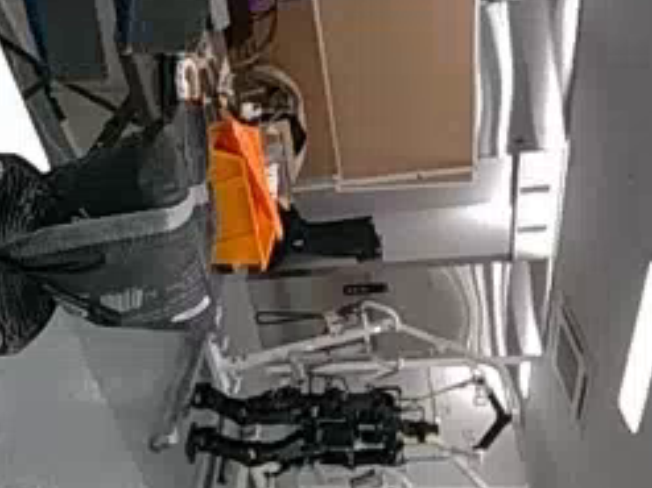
Question: Range to the point at 381,404? A rough figure will do.
Answer: Maybe 3.0 m.

Question: Estimate the camera's range to the point at 315,484. A rough figure will do.
Answer: I'd say 5.1 m.

Question: So how far away from us is the point at 621,228 in this picture? A rough figure will do.
Answer: About 4.0 m.

Question: Where along the depth axis is the point at 236,156, counting from the camera? A rough figure will do.
Answer: I'd estimate 1.4 m.

